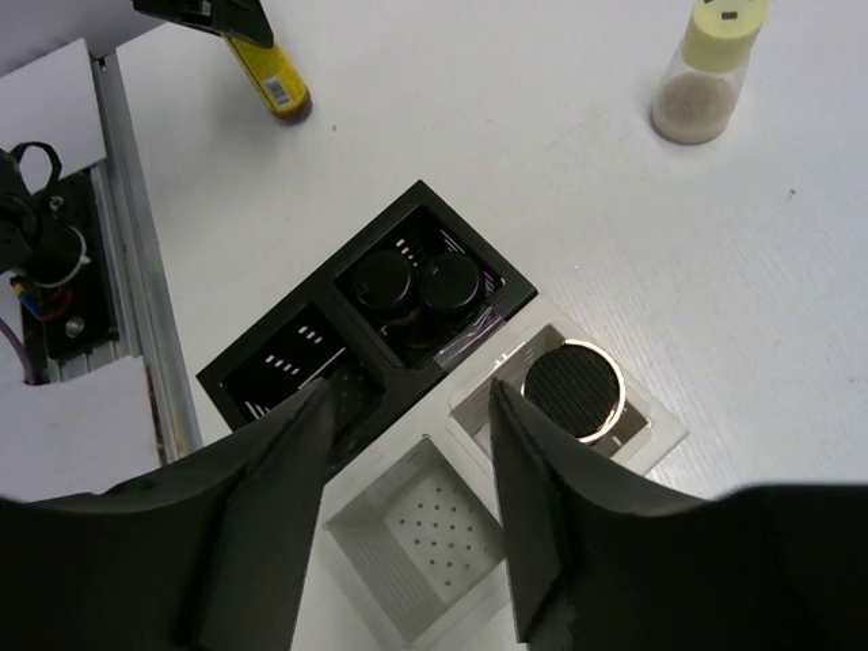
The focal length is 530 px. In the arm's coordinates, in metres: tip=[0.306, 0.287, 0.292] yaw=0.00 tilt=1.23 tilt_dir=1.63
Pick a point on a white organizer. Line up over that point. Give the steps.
White organizer: at (426, 583)
Where the gripper would land: (469, 453)
Gap right in the picture ≈ -0.041 m
Gap up in the picture ≈ -0.075 m
Picture right, in the arm's axes = (cos(yaw), sin(yaw)) = (cos(0.00), sin(0.00)) = (1.000, 0.000)
Picture up, in the arm's axes = (-sin(yaw), cos(yaw)) = (0.000, 1.000)
Move = gap right * picture right + gap up * picture up = -0.041 * (1.000, 0.000) + (-0.075) * (0.000, 1.000) = (-0.041, -0.075) m
Target = tip + move = (0.306, 0.287) + (-0.041, -0.075) = (0.265, 0.212) m
Length of the move = sqrt((-0.041)^2 + (-0.075)^2) = 0.085 m
Lined up already (within 0.02 m)? 0.085 >= 0.02, so no
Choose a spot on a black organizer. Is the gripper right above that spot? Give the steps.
Black organizer: at (381, 365)
Where the gripper would land: (469, 453)
Gap right in the picture ≈ -0.050 m
Gap up in the picture ≈ 0.051 m
Picture right, in the arm's axes = (cos(yaw), sin(yaw)) = (cos(0.00), sin(0.00)) = (1.000, 0.000)
Picture up, in the arm's axes = (-sin(yaw), cos(yaw)) = (0.000, 1.000)
Move = gap right * picture right + gap up * picture up = -0.050 * (1.000, 0.000) + 0.051 * (0.000, 1.000) = (-0.050, 0.051) m
Target = tip + move = (0.306, 0.287) + (-0.050, 0.051) = (0.256, 0.338) m
Length of the move = sqrt((-0.050)^2 + 0.051^2) = 0.071 m
Lined up (within 0.02 m)? 0.071 >= 0.02, so no
